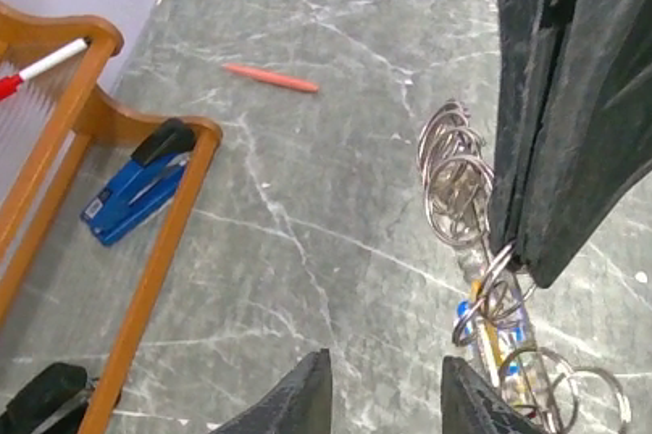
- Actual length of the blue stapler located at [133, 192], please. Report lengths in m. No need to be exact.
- 0.15 meters
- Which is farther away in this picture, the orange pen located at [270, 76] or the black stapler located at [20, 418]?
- the orange pen
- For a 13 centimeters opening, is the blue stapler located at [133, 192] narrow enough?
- yes
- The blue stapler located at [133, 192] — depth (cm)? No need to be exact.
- 66 centimeters
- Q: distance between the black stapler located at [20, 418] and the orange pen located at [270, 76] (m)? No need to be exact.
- 0.45 meters
